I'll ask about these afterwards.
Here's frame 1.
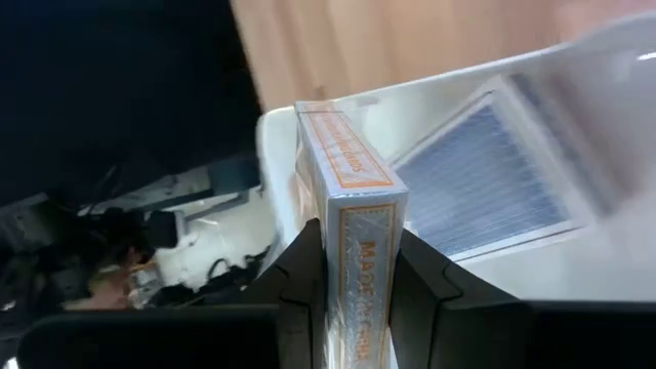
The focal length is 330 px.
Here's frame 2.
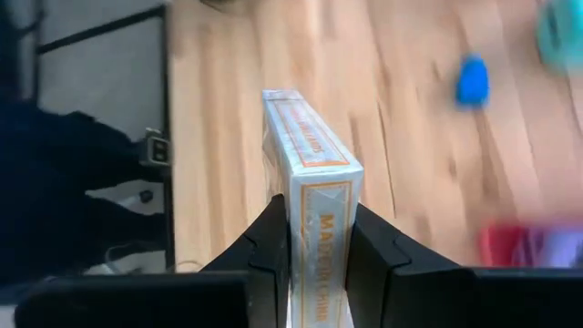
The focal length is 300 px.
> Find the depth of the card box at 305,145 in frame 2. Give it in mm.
Approximately 88 mm.
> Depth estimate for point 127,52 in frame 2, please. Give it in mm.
Approximately 1731 mm.
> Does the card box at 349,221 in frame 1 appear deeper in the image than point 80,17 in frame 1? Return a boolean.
False
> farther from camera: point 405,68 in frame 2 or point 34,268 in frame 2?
Point 34,268 in frame 2.
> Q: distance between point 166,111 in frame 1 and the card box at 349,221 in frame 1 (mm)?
Approximately 666 mm.
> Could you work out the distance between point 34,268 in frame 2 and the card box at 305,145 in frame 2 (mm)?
Approximately 842 mm.
